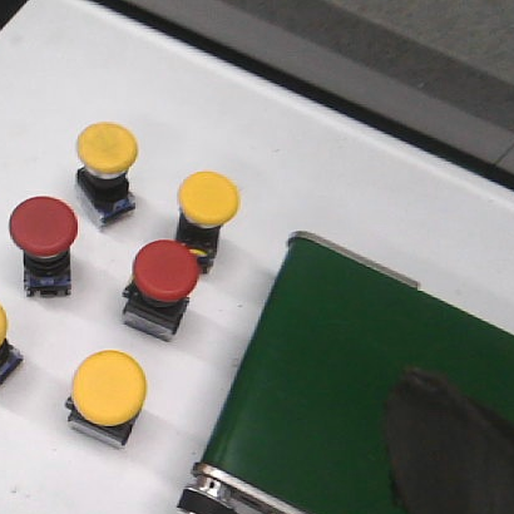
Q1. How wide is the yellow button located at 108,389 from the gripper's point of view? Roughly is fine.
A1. 4cm.

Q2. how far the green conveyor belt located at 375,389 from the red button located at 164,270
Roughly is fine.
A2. 13cm.

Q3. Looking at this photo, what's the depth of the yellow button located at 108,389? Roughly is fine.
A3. 31cm.

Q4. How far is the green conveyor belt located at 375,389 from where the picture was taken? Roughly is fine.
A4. 34cm.

